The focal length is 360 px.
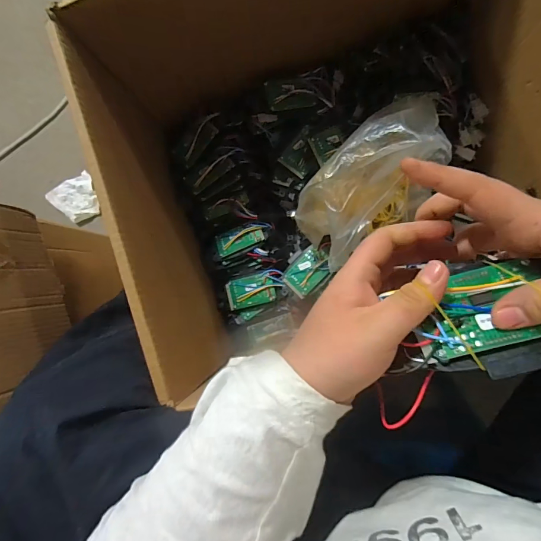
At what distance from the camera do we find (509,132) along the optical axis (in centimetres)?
51.5

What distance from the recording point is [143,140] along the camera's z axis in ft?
1.609

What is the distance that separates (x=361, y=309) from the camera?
0.671 feet

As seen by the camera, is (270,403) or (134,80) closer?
(270,403)

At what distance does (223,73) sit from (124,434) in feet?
1.684

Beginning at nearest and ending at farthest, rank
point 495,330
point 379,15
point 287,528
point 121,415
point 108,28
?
point 495,330 → point 287,528 → point 121,415 → point 108,28 → point 379,15

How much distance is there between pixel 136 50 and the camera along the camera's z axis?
454mm

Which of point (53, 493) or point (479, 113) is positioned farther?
point (479, 113)

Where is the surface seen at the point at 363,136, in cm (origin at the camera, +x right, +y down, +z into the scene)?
(12.6, -18.2, 49.0)

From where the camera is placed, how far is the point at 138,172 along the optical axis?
1.457ft

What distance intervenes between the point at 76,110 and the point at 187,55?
0.235 m

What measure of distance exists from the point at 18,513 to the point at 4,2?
1024 mm

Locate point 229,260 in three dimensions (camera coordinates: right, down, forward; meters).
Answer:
(-0.070, -0.018, 0.612)

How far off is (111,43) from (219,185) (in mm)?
223

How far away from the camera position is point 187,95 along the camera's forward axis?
21.27 inches

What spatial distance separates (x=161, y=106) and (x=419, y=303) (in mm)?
472

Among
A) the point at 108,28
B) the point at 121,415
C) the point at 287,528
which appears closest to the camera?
the point at 287,528

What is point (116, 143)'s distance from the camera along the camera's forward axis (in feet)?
1.329

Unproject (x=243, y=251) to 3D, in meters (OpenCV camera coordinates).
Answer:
(-0.045, -0.031, 0.604)

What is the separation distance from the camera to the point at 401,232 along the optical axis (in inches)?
9.01

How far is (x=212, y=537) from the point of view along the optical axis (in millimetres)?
209

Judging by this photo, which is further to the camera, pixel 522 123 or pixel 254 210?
pixel 254 210

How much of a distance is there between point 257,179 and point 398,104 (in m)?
0.234
